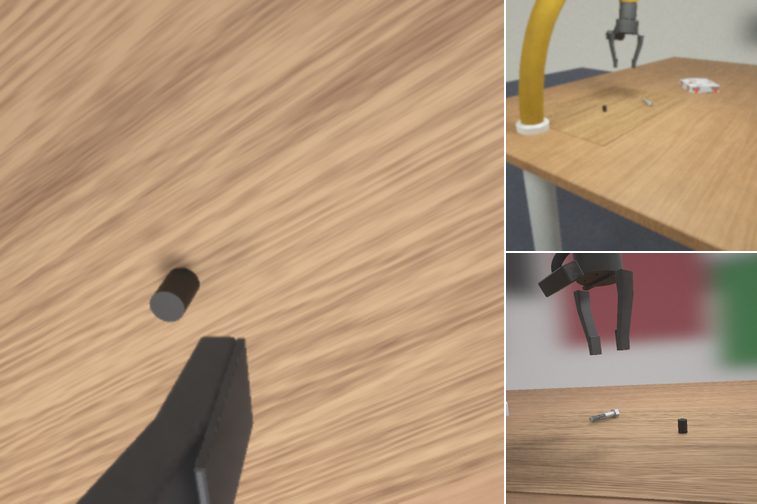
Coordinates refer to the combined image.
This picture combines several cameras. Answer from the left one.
<question>I'm wondering how far the spot at pixel <42, 441> is from the cap near <175, 293>.</question>
<answer>~14.7 cm</answer>
<question>I'm wondering how far the spot at pixel <248, 500> is from the spot at pixel <30, 238>.</question>
<answer>~17.8 cm</answer>
<question>I'm wondering how far the spot at pixel <52, 297> is from the spot at pixel <103, 212>.</question>
<answer>~5.5 cm</answer>
<question>I'm wondering how far the spot at pixel <319, 170> is from the spot at pixel <180, 80>.</question>
<answer>~6.2 cm</answer>
<question>Estimate how far from the lens the cap near <175, 293> is.</question>
<answer>~26.1 cm</answer>
<question>The spot at pixel <180, 80> and the spot at pixel <52, 297>: which is further from the camera?</question>
<answer>The spot at pixel <52, 297></answer>
<question>Which of these is closer to the viewer: the spot at pixel <42, 441> or the spot at pixel <103, 212>?</question>
<answer>The spot at pixel <103, 212></answer>
<question>Is it the spot at pixel <30, 238> or the spot at pixel <248, 500> that's farther from the camera?</question>
<answer>The spot at pixel <248, 500></answer>
